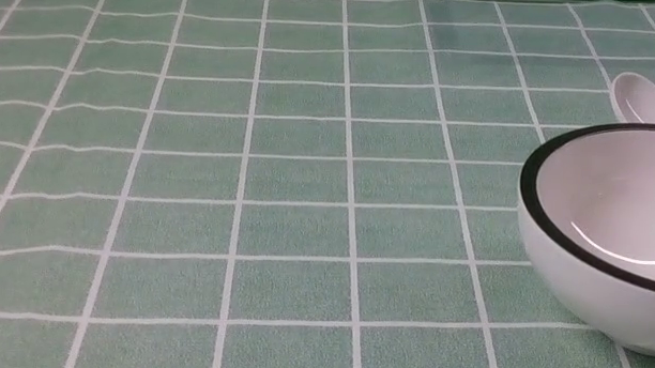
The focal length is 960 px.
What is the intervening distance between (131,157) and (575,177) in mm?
200

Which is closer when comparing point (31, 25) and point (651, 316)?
point (651, 316)

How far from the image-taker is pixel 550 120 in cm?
49.0

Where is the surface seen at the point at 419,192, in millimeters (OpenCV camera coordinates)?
(41, 3, 427)

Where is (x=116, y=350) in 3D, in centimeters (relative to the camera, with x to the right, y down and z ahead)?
(-7.2, 5.7, 33.5)

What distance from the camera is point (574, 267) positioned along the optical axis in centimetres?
30.0

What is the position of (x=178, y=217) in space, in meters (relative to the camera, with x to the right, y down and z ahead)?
(-0.061, 0.014, 0.404)

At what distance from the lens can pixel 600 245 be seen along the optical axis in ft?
1.136

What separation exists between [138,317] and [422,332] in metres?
0.101

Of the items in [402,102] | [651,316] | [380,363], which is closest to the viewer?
[651,316]

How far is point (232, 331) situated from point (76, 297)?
0.194 feet

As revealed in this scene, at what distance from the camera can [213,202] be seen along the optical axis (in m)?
0.414

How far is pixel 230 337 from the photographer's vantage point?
34.1cm

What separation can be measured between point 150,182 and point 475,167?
0.480 ft

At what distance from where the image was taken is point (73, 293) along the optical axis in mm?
360

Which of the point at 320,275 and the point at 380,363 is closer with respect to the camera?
the point at 380,363

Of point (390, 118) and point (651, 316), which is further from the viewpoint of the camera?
point (390, 118)

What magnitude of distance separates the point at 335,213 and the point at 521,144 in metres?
0.112

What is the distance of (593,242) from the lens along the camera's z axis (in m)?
0.345

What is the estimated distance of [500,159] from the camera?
453 mm

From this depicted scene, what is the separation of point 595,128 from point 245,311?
0.495 ft

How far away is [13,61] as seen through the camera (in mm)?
521

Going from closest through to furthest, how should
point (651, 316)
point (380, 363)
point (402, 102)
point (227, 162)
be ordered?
point (651, 316) → point (380, 363) → point (227, 162) → point (402, 102)
